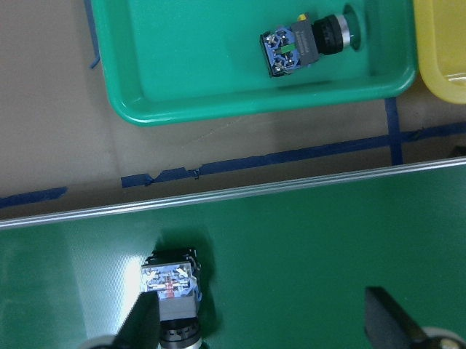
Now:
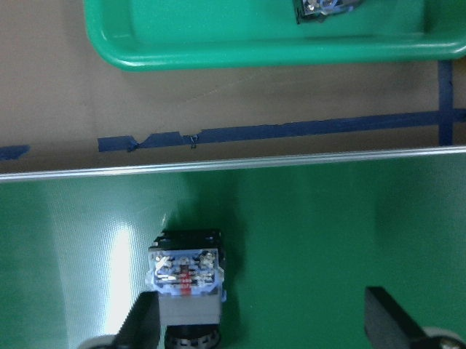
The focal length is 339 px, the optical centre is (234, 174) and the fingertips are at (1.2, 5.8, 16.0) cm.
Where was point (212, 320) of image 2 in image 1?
[190, 314]
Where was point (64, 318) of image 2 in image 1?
[84, 323]
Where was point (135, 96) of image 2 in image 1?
[148, 142]
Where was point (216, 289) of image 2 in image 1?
[192, 292]
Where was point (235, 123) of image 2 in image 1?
[228, 157]
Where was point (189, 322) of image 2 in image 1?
[174, 317]
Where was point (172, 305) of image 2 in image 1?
[161, 305]
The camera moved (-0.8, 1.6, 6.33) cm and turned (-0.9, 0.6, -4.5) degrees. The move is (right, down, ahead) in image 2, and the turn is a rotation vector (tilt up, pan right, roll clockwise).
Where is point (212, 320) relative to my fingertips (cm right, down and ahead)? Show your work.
In image 1: (190, 314)
Lens distortion: too large to triangulate
Estimated depth ≈ 16.2 cm
Right of the camera = (x - centre x) · depth / focal length = (212 - 234) · 16.2 / 339 = -1.1 cm
Down from the camera = (y - centre y) · depth / focal length = (320 - 174) · 16.2 / 339 = 7.0 cm
Offset = (right, down, depth) - fingertips = (-1.1, 7.0, 16.2) - (1.2, 5.8, 16.0) = (-2.3, 1.2, 0.2) cm
If I closed now, would that point be between the fingertips? maybe
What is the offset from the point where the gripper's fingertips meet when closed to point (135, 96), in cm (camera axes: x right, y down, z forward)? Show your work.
In image 1: (148, 142)
Lens distortion: small
Corrected for the turn = (148, 142) rotated by (0.9, -0.6, 4.5) degrees = (147, 130)
Parallax in y = 130 - 96 = 34 px
Pixels from centre = 130 - 174 = -44 px
Depth = (focal length · move down - pixels from centre · move ahead) / parallax = (339 · 1.6 - (-44) · 6.33) / 34 = (542.4 - (-278.52)) / 34 = 820.92 / 34 = 24.1 cm
Right of the camera = (x - centre x) · depth / focal length = (135 - 234) · 24.1 / 339 = -7.0 cm
Down from the camera = (y - centre y) · depth / focal length = (96 - 174) · 24.1 / 339 = -5.5 cm
Offset = (right, down, depth) - fingertips = (-7.0, -5.5, 24.1) - (1.2, 5.8, 16.0) = (-8.2, -11.3, 8.1) cm
If I closed now, would that point be between the fingertips? no
